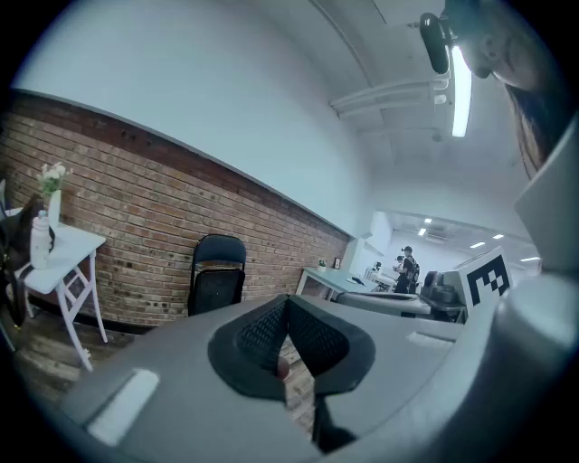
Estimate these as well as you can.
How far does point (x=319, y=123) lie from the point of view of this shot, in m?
approximately 1.238 metres
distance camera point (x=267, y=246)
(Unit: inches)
approximately 50.6 inches
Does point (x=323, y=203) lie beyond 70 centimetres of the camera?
yes
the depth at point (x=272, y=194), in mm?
approximately 1210 millimetres
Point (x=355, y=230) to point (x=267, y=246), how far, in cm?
approximately 186.5 centimetres
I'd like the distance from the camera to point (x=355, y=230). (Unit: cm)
approximately 244.5 centimetres
